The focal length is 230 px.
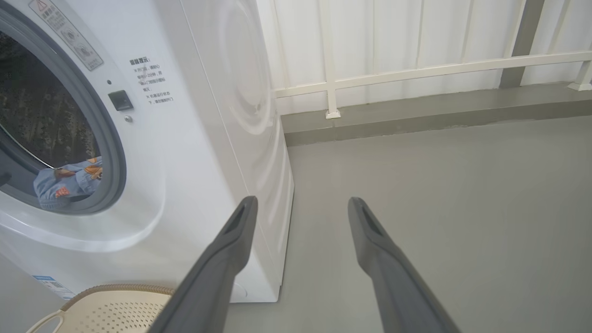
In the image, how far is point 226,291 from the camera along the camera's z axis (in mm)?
67

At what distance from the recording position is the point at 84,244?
0.425 m

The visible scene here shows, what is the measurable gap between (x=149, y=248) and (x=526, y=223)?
877mm

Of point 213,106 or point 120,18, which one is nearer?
point 120,18

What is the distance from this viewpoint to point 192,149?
0.285 meters

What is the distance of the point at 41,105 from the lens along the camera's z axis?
55.3cm

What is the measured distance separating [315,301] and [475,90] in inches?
52.77

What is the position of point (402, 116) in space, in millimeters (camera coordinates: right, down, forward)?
(484, -227, 1078)

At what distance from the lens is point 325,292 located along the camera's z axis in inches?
19.83

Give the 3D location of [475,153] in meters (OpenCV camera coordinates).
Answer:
(0.676, -0.050, 0.867)

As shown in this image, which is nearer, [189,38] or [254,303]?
[189,38]

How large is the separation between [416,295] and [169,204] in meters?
0.358

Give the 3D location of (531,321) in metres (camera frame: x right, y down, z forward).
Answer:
(0.437, 0.285, 0.382)

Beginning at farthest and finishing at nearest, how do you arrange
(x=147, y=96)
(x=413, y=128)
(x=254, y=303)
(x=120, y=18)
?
(x=413, y=128) → (x=254, y=303) → (x=147, y=96) → (x=120, y=18)

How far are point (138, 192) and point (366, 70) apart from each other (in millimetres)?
1120

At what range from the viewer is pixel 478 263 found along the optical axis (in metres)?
0.501

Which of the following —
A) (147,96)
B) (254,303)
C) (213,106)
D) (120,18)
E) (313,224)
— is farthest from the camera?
(313,224)

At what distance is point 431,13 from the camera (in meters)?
1.022

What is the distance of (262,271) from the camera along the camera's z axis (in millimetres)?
418

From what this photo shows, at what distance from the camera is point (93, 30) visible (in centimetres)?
22.2

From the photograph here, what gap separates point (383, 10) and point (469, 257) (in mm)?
1029

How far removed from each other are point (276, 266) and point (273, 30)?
3.409ft

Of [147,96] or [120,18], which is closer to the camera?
[120,18]
